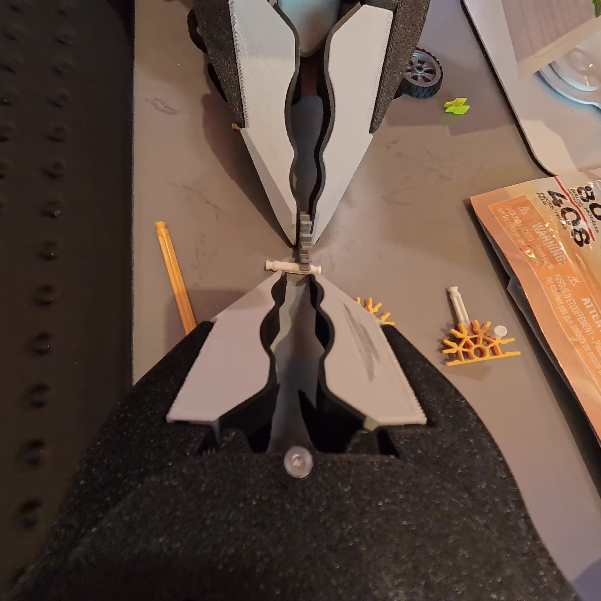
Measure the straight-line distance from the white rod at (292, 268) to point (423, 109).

0.180 m.

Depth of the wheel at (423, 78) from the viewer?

0.208 m.

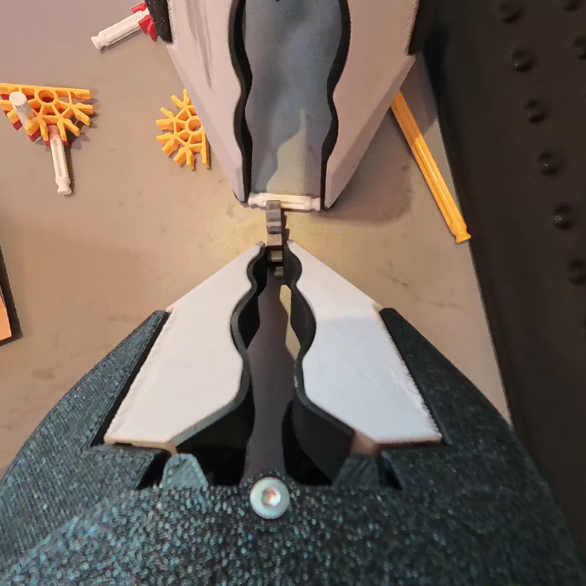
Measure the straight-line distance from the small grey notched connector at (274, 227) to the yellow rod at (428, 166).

0.074 m.

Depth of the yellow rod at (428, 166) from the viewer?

0.151 m.

